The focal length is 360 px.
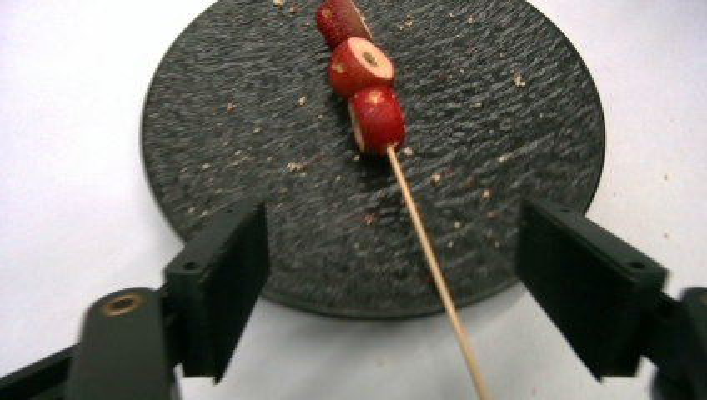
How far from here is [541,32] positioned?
187 mm

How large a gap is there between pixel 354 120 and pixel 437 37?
0.081 meters

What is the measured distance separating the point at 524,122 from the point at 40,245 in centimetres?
22.6

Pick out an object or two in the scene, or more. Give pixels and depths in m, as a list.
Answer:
- plate (516,125): 0.170 m
- bare skewer (432,265): 0.132 m

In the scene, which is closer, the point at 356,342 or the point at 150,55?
the point at 356,342

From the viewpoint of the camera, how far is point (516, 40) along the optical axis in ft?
0.623

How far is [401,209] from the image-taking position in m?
0.153

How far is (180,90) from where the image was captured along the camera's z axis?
170mm

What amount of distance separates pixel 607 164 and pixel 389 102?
4.48 inches

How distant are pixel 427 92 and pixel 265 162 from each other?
88mm

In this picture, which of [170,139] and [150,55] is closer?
[170,139]

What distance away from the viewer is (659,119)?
18.8cm

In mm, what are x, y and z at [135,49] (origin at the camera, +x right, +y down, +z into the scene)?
(-129, -90, 213)

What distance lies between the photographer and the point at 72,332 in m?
0.142

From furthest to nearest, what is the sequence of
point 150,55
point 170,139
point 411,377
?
point 150,55 > point 170,139 > point 411,377

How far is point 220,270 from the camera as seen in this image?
0.069m

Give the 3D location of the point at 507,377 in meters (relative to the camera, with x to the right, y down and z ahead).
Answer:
(0.058, 0.067, 0.135)

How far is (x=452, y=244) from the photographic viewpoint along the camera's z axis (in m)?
0.142
